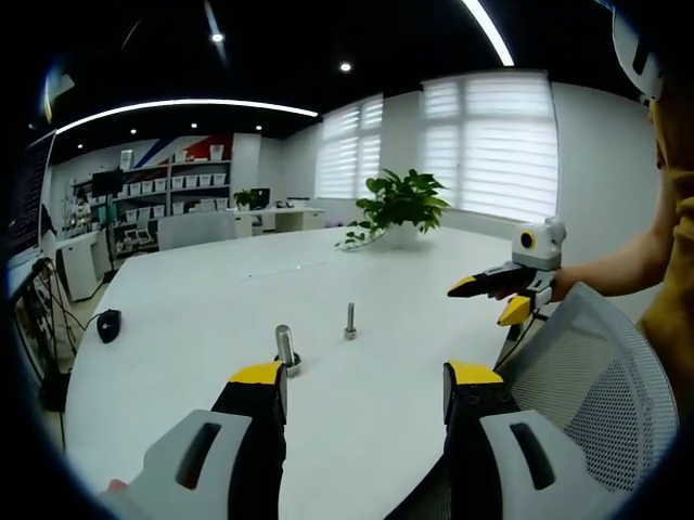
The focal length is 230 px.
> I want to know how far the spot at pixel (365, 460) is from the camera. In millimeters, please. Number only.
156
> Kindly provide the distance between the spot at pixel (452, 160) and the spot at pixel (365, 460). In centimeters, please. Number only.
252.8
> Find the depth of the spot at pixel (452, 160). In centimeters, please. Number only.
208.7
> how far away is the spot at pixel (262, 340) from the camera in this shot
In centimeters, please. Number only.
32.4
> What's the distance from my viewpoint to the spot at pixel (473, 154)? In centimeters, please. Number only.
190.8
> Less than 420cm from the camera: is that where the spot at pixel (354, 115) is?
Yes
